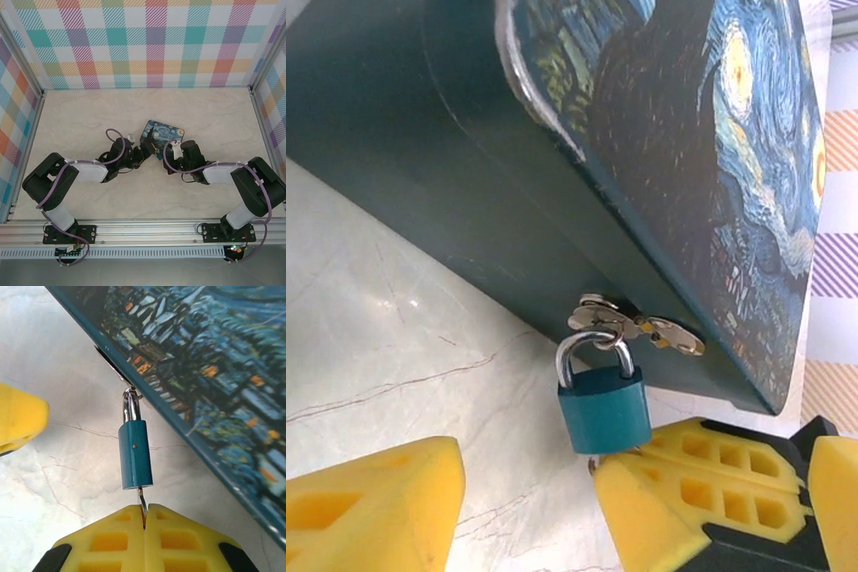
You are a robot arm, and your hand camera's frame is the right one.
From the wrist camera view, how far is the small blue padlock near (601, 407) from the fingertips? About 4.0 centimeters.
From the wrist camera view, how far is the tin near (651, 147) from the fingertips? About 5.9 centimeters.
